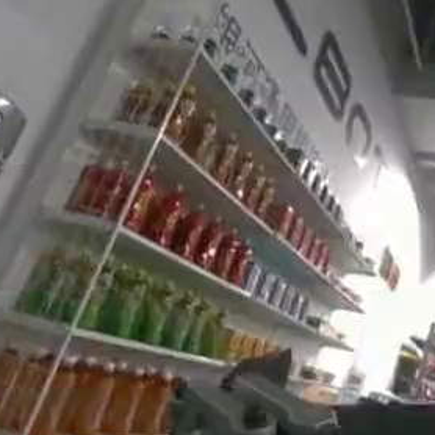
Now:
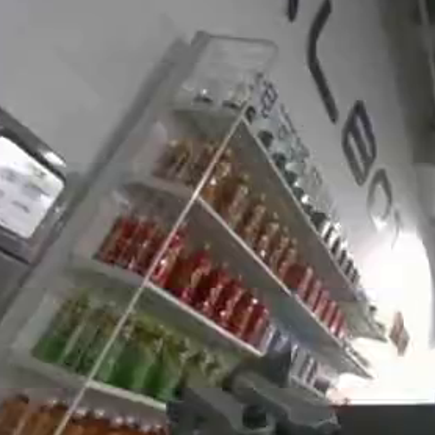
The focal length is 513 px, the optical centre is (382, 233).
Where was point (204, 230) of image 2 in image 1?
[175, 173]
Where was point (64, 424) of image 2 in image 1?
[55, 372]
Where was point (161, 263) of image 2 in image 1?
[134, 208]
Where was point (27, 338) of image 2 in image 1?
[7, 293]
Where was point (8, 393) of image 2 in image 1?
out of view
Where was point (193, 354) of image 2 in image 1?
[179, 298]
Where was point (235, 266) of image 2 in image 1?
[212, 208]
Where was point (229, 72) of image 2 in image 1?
[184, 4]
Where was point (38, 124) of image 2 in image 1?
out of view
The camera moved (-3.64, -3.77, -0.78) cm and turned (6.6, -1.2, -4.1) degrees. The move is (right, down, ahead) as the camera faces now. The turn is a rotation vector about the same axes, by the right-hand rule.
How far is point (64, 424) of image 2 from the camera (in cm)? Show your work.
Same point in image 1: (55, 372)
Lens distortion: too large to triangulate
Depth ≈ 124.2 cm
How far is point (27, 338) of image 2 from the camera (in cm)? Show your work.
Same point in image 1: (7, 293)
Lens distortion: too large to triangulate
Depth ≈ 132.9 cm
